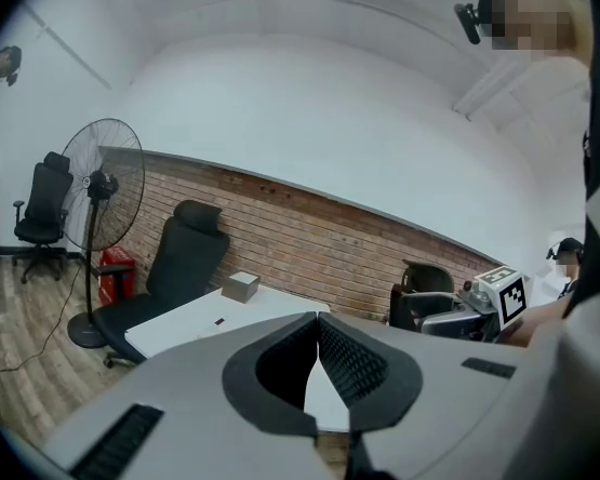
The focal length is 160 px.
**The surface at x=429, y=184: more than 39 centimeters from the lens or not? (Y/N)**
Y.

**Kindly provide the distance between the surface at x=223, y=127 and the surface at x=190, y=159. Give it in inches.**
About 13.0 inches.

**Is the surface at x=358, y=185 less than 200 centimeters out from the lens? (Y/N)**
Y.

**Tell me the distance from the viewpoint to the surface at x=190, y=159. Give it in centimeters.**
About 100.7 centimeters.

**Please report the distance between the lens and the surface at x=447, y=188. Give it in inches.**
About 35.7 inches.

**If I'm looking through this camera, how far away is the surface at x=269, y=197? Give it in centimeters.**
About 108.9 centimeters.

